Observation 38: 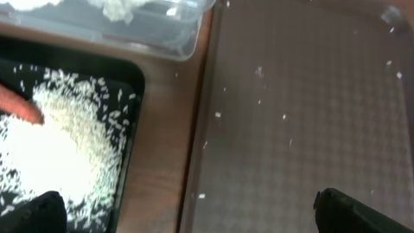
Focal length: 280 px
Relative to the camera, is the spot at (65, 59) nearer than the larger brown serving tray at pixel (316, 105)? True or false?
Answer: True
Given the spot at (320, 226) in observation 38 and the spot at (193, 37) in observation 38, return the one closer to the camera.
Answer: Pretty sure it's the spot at (320, 226) in observation 38.
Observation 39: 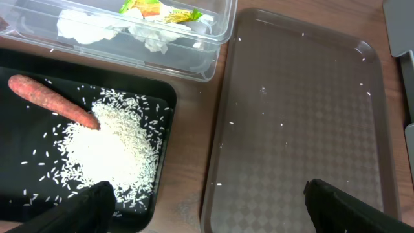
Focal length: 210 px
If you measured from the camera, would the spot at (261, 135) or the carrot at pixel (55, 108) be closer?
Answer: Going with the carrot at pixel (55, 108).
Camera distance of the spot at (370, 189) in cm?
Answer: That's 33.5 cm.
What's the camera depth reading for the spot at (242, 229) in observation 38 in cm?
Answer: That's 30.3 cm.
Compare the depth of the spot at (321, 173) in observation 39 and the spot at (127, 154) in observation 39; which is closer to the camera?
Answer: Going with the spot at (127, 154) in observation 39.
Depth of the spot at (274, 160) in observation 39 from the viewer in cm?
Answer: I'd say 32.0 cm.
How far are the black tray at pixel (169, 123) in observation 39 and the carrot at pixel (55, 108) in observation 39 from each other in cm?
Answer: They're about 14.7 cm apart.
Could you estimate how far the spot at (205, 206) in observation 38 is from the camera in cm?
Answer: 30.0 cm from the camera.
